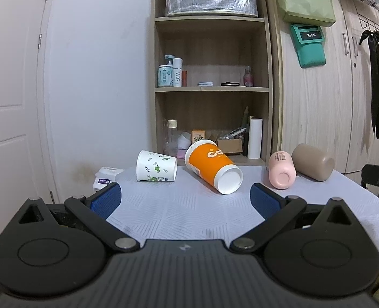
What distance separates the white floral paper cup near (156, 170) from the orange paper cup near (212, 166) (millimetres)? Estimated: 122 millimetres.
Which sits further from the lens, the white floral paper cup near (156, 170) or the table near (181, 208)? That would be the white floral paper cup.
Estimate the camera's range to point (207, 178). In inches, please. Estimated at 16.5 inches.
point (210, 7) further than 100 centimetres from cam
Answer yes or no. no
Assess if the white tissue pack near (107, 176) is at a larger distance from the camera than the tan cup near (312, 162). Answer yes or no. yes
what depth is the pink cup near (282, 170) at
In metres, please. The camera is 0.392 metres from the pink cup near (282, 170).
